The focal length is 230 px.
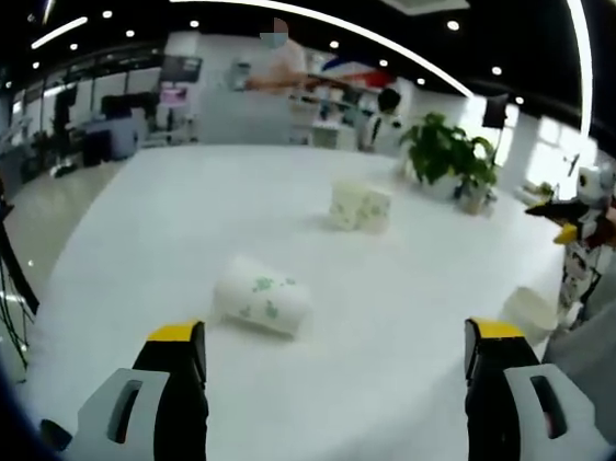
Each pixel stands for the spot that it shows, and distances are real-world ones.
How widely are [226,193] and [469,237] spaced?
62.3 cm

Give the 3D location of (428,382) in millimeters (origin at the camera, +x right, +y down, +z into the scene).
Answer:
(120, 161, 181)

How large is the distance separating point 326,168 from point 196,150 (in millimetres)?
536

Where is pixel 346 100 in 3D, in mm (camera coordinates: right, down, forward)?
(867, -3080, 4846)

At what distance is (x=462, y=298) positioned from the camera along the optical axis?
0.986 ft

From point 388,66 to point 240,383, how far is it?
6.724m

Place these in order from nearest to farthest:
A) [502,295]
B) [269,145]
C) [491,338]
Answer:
[491,338] < [502,295] < [269,145]

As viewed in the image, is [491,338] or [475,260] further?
[475,260]

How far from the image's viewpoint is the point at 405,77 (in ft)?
16.511

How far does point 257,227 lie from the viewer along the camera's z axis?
40.5cm

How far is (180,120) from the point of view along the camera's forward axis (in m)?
2.419

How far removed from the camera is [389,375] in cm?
19.2

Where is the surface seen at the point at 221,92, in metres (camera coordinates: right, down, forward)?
(-0.416, -0.632, 0.895)

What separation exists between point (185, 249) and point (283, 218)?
19.6 cm

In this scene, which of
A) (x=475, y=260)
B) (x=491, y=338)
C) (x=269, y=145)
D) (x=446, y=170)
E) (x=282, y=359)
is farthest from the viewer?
(x=269, y=145)

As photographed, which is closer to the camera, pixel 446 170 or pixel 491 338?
pixel 491 338

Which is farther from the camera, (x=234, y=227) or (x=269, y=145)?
(x=269, y=145)

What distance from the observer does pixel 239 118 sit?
97.1 cm

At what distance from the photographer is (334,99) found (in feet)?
15.586

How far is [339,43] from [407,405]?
6018mm

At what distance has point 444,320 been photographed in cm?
26.1

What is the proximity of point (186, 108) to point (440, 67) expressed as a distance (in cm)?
506.6

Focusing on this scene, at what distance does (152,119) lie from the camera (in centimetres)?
218.9
